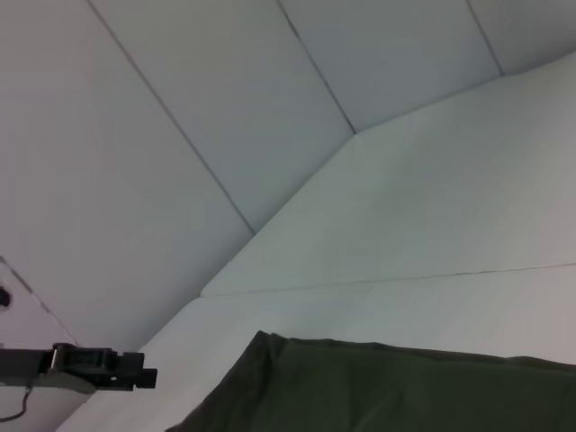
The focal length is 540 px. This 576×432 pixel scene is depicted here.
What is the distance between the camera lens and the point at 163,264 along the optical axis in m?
1.069

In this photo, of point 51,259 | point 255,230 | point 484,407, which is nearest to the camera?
point 484,407

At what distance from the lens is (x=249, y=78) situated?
119.3 cm

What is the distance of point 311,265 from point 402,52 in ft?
1.803

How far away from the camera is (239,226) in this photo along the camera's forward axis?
3.843ft

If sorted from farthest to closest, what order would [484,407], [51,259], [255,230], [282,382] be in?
[255,230] > [51,259] > [282,382] > [484,407]

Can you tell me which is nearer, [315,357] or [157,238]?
[315,357]

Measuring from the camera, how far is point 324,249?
85.5 centimetres

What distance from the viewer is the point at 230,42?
3.830 ft

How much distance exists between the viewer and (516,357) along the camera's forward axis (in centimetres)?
41.9

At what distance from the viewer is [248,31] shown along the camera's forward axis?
1.194 metres

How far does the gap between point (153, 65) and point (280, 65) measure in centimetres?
30.2

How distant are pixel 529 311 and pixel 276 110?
870mm

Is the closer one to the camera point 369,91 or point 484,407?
point 484,407

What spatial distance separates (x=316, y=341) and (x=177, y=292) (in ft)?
1.803

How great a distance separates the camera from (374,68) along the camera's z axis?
1197 mm

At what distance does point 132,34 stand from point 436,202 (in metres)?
0.666

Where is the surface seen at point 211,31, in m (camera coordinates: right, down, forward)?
(-0.170, -0.390, 1.141)

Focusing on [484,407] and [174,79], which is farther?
[174,79]

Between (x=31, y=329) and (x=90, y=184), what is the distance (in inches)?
10.55

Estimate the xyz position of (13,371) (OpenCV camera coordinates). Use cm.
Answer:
(-26.2, 14.4, 51.7)

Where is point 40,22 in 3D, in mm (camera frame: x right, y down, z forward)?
(-436, -340, 952)

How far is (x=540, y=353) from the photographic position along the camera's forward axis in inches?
16.33
